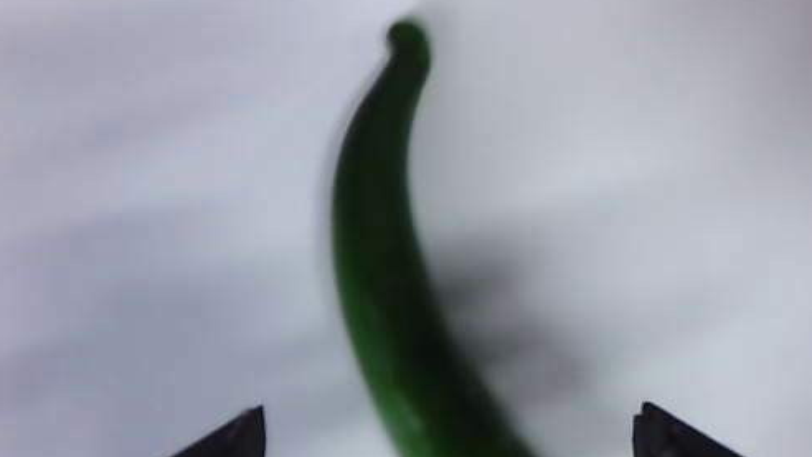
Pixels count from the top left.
Question: What's the along-axis gap between the gripper tips and the glossy curved cucumber located at (439, 395) in millimeters? Number only.
Answer: 30

